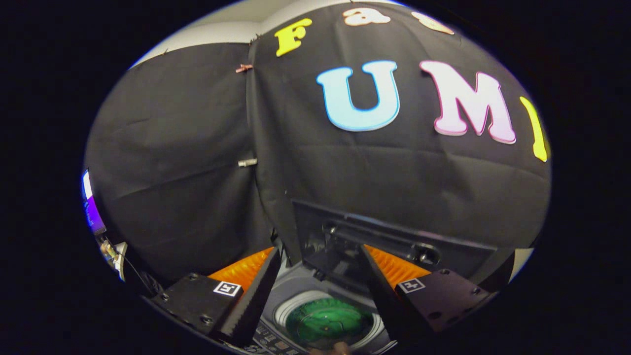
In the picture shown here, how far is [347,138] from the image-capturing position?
0.580 meters

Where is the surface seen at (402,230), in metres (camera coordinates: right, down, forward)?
(0.118, 0.075, 0.199)

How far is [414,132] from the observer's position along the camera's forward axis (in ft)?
1.435

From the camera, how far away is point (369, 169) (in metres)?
0.571

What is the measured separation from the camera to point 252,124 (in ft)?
2.558

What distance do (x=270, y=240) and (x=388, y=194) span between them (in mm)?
781

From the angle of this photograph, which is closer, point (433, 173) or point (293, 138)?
point (433, 173)

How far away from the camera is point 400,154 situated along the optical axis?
49.1cm

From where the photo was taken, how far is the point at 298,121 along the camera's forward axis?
26.41 inches

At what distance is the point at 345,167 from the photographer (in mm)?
624

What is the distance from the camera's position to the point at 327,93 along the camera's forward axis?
55.1 centimetres

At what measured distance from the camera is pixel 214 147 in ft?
2.255

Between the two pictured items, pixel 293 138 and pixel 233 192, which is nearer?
pixel 293 138

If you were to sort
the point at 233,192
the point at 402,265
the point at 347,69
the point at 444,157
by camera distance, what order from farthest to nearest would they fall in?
the point at 233,192, the point at 347,69, the point at 444,157, the point at 402,265

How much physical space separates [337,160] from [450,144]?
436mm

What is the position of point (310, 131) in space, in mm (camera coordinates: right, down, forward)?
(-37, -257, 657)

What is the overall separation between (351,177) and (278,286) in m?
0.499

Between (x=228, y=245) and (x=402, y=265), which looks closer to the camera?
(x=402, y=265)

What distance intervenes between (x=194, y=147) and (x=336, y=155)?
2.288ft

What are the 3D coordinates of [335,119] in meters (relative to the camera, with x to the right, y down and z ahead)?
(0.066, -0.289, 0.575)

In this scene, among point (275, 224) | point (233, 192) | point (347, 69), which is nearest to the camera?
point (347, 69)

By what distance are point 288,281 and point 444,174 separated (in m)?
0.587

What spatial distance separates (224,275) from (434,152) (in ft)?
1.931
